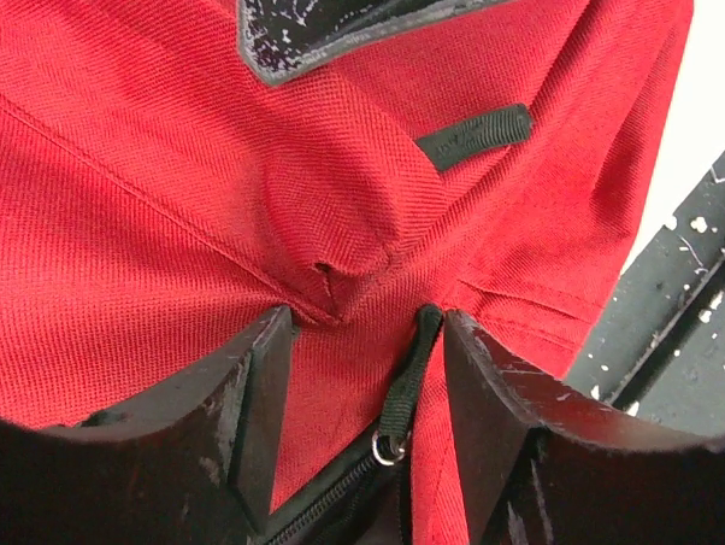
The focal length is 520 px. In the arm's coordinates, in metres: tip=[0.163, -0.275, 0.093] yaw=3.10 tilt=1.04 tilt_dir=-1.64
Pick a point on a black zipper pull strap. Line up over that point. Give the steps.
Black zipper pull strap: at (405, 378)
Spot straight below the gripper: (363, 323)
Gap right in the picture ≈ 0.014 m
Gap up in the picture ≈ -0.015 m
Picture right, in the arm's axes = (cos(yaw), sin(yaw)) = (cos(3.10), sin(3.10)) = (-0.999, 0.042)
Picture up, in the arm's axes = (-sin(yaw), cos(yaw)) = (-0.042, -0.999)
Move = gap right × picture right + gap up × picture up = 0.014 × (-0.999, 0.042) + (-0.015) × (-0.042, -0.999) = (-0.013, 0.016) m
Target = tip + move = (0.163, -0.275) + (-0.013, 0.016) = (0.150, -0.259) m
Length of the move = √((-0.013)² + 0.016²) = 0.021 m
Lined up before moving (within 0.02 m)? 0.021 ≥ 0.02, so no
